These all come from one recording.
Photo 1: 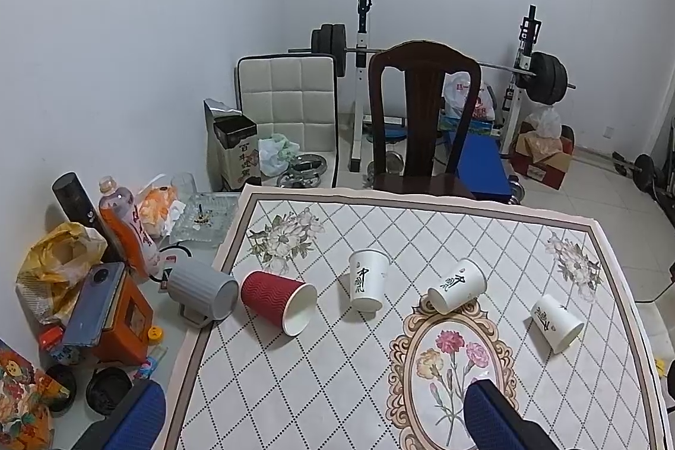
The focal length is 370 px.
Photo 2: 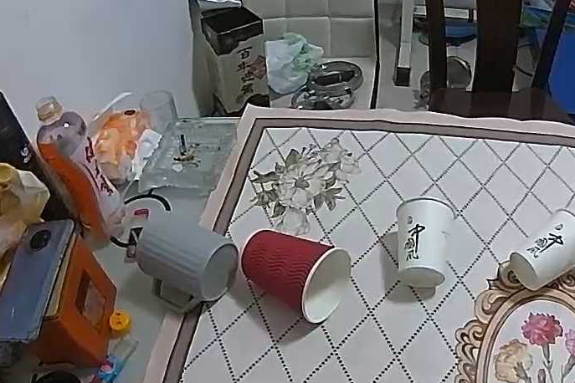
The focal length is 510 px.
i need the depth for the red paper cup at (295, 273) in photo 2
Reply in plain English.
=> The camera is 52 centimetres from the red paper cup at (295, 273) in photo 2.
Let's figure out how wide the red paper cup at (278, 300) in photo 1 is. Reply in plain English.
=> Just about 7 centimetres.
